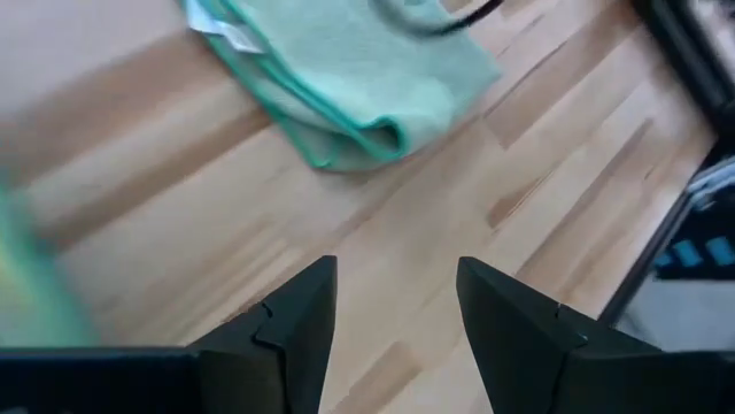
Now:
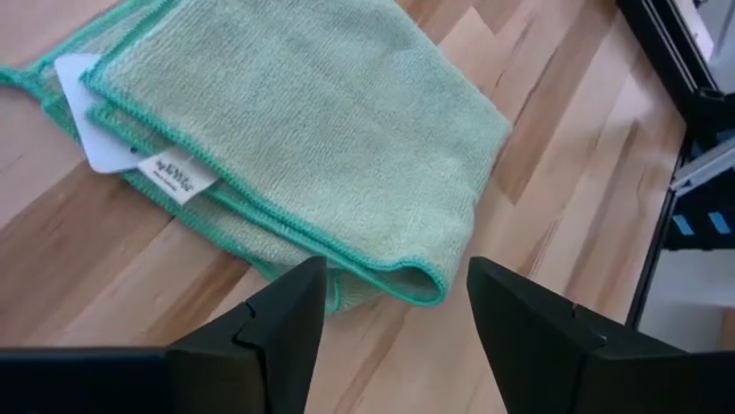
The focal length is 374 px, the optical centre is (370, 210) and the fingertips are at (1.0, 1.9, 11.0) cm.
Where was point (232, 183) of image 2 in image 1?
[275, 56]
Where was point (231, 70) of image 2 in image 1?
out of view
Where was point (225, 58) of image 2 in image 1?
out of view
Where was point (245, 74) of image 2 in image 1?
out of view
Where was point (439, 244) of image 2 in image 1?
[412, 120]
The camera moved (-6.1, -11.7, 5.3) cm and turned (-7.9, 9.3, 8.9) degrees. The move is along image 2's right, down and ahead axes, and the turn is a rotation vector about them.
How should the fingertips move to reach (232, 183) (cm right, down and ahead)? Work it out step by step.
In image 1: (275, 56)
Lens distortion: small
With the camera's turn undone = (275, 56) rotated by (7.9, -9.3, -8.9) degrees = (167, 3)
Disparity in y = 3 - 183 = -180 px
Pixels from centre = 3 - 210 = -207 px
Depth = (focal length * move down - pixels from centre * move ahead) / disparity = (374 * (-11.7) - (-207) * 5.3) / (-180) = (-4375.8 - (-1097.1)) / (-180) = -3278.7 / (-180) = 18.2 cm
Right of the camera = (x - centre x) * depth / focal length = (232 - 370) * 18.2 / 374 = -6.7 cm
Down from the camera = (y - centre y) * depth / focal length = (183 - 210) * 18.2 / 374 = -1.3 cm
Offset = (right, down, depth) - fingertips = (-6.7, -1.3, 18.2) - (1.0, 1.9, 11.0) = (-7.7, -3.2, 7.2) cm
Between the fingers? no
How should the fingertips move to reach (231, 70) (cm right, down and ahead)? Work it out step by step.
In image 1: out of view, so can't triangulate
Depth ≈ 18.9 cm
Right of the camera = (x - centre x) * depth / focal length = (231 - 370) * 18.9 / 374 = -7.0 cm
Down from the camera = (y - centre y) * depth / focal length = (70 - 210) * 18.9 / 374 = -7.1 cm
Offset = (right, down, depth) - fingertips = (-7.0, -7.1, 18.9) - (1.0, 1.9, 11.0) = (-8.0, -9.0, 7.9) cm
Between the fingers? no
